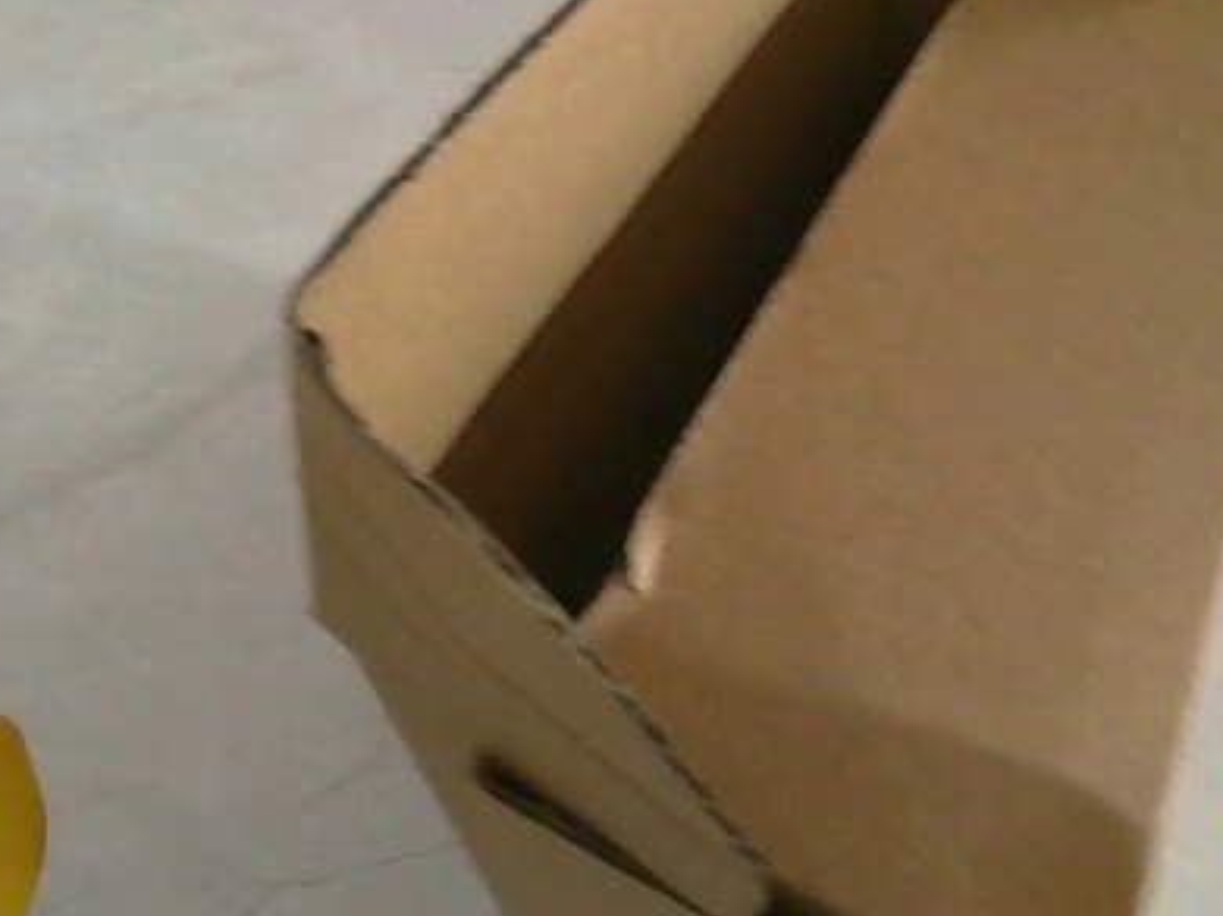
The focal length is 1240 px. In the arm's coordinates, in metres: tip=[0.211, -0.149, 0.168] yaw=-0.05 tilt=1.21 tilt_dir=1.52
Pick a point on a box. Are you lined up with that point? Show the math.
Box: at (782, 390)
Going straight down, the gripper lands at: (645, 821)
Offset right in the picture ≈ 0.014 m
Offset up in the picture ≈ 0.040 m
Picture right, in the arm's axes = (cos(yaw), sin(yaw)) = (cos(-0.05), sin(-0.05)) = (0.999, -0.050)
Picture up, in the arm's axes = (-sin(yaw), cos(yaw)) = (0.050, 0.999)
Move = offset right × picture right + offset up × picture up = 0.014 × (0.999, -0.050) + 0.040 × (0.050, 0.999) = (0.016, 0.039) m
Target = tip + move = (0.211, -0.149) + (0.016, 0.039) = (0.227, -0.110) m
Distance to move = √(0.016² + 0.039²) = 0.042 m
Lined up (within 0.02 m)? 0.042 ≥ 0.02, so no
